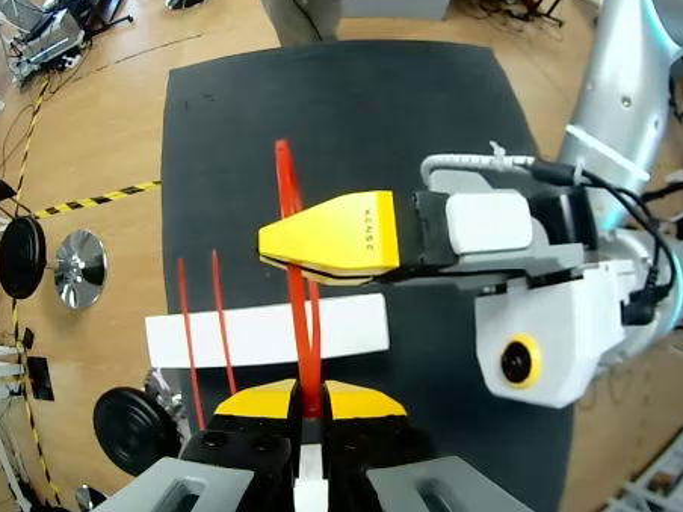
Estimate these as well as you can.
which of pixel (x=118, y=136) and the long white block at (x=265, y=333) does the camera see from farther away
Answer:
Pixel (x=118, y=136).
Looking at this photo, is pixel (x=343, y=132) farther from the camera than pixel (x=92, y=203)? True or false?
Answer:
False.
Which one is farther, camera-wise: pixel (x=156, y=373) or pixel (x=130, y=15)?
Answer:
Pixel (x=130, y=15).
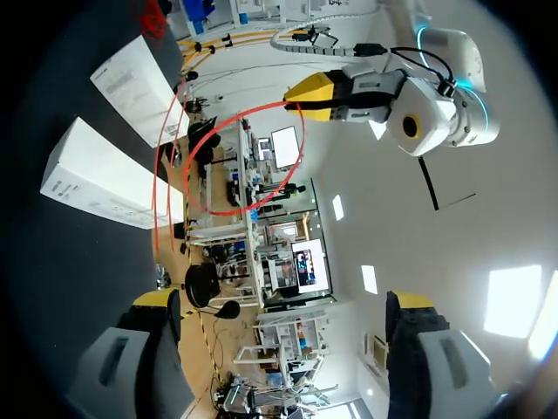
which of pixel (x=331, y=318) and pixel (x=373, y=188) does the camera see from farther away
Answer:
Pixel (x=331, y=318).
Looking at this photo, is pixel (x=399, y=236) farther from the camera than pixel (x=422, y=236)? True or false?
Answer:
True.
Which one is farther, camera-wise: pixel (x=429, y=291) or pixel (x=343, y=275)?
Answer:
Pixel (x=343, y=275).
